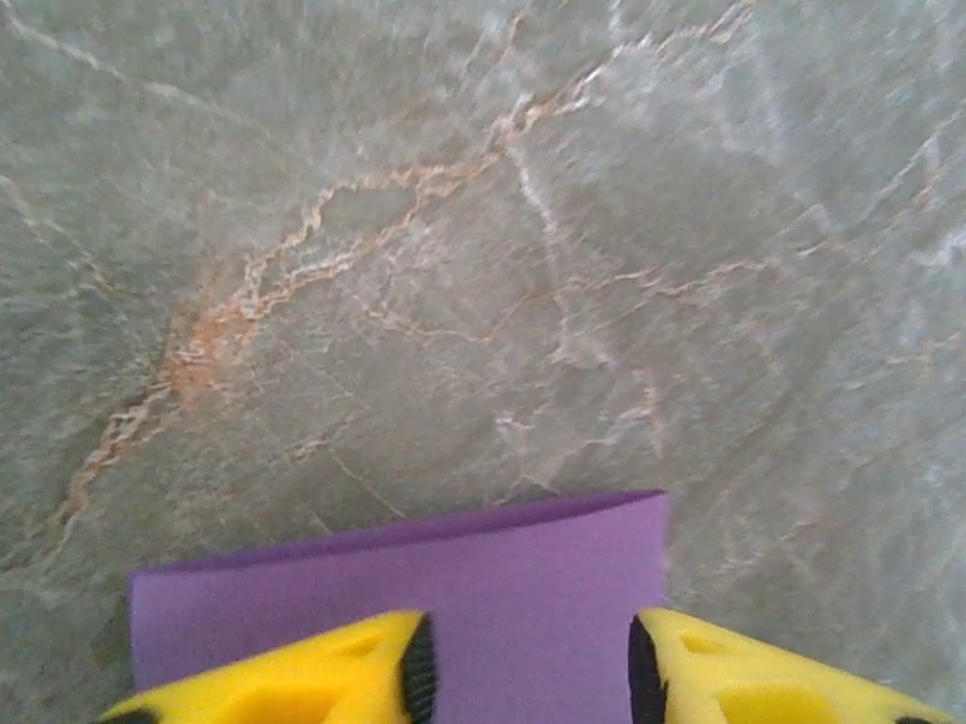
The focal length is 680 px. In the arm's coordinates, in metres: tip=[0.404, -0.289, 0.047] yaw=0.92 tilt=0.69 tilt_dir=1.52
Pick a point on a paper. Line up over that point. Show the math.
Paper: pixel (493, 568)
Spot straight below the gripper: (434, 584)
Gap right in the picture ~ 0.011 m
Gap up in the picture ~ 0.000 m
Picture right, in the arm's axes = (cos(yaw), sin(yaw)) = (cos(0.92), sin(0.92)) = (0.606, 0.796)
Picture up, in the arm's axes = (-sin(yaw), cos(yaw)) = (-0.796, 0.606)
Move = gap right * picture right + gap up * picture up = 0.011 * (0.606, 0.796) + 0.000 * (-0.796, 0.606) = (0.007, 0.009) m
New position = tip + move = (0.404, -0.289) + (0.007, 0.009) = (0.411, -0.280) m
Length of the move = sqrt(0.007**2 + 0.009**2) = 0.011 m
Lined up to begin with (within 0.02 m)? 0.011 < 0.02, so yes
